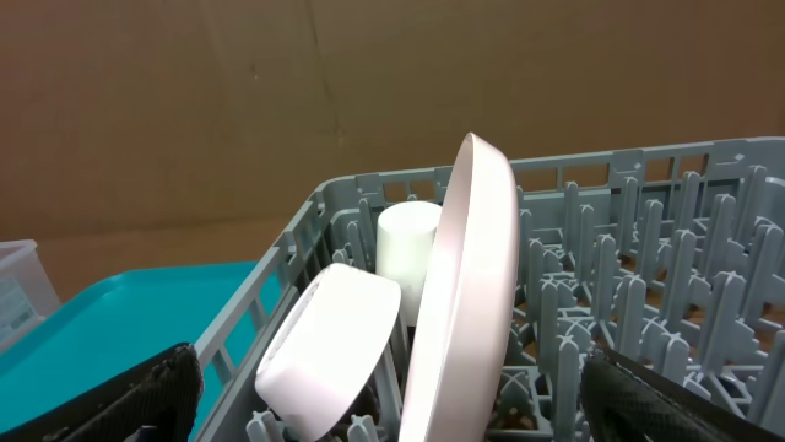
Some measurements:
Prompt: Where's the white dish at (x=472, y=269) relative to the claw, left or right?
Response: right

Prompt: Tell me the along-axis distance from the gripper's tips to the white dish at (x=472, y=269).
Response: 0.037 metres

